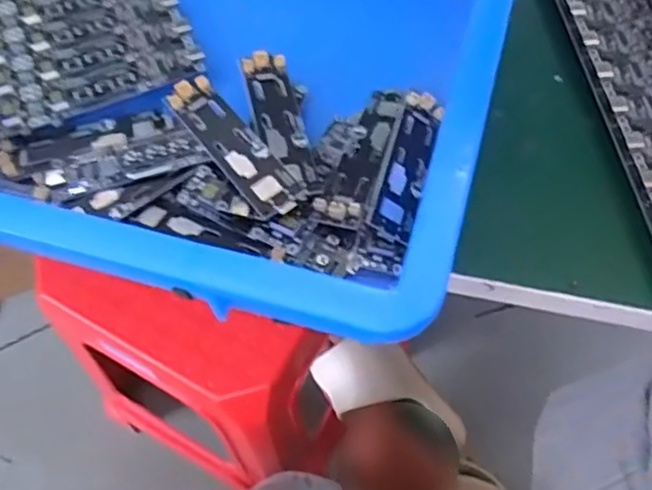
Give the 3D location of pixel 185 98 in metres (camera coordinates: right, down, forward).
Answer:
(-0.070, -0.074, 0.323)

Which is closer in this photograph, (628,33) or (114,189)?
(114,189)

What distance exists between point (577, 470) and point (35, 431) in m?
0.842

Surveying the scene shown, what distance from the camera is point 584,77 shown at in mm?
350

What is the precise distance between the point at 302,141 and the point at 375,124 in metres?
0.041

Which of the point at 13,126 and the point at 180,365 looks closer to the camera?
the point at 13,126

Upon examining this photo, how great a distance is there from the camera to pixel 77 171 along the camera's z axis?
0.323 metres

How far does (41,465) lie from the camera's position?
101.3 cm

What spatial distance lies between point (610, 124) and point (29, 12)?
32.8 cm

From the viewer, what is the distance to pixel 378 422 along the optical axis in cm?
78.6

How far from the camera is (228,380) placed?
22.88 inches

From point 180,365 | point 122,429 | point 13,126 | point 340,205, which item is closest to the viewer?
point 340,205

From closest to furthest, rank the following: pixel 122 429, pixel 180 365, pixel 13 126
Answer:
1. pixel 13 126
2. pixel 180 365
3. pixel 122 429

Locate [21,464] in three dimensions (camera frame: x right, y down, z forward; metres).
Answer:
(-0.479, 0.344, 1.012)

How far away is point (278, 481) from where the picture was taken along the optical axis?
680 millimetres

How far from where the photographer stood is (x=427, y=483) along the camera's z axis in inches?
30.38

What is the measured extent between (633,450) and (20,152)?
46.1 cm

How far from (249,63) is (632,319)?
0.227m

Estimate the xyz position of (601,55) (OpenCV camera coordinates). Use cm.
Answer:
(15.1, -10.4, 35.3)

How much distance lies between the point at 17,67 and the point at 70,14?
1.86 inches

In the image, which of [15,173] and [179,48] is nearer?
[15,173]

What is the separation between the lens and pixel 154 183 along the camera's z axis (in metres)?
0.319

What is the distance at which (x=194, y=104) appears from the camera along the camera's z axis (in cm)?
32.2
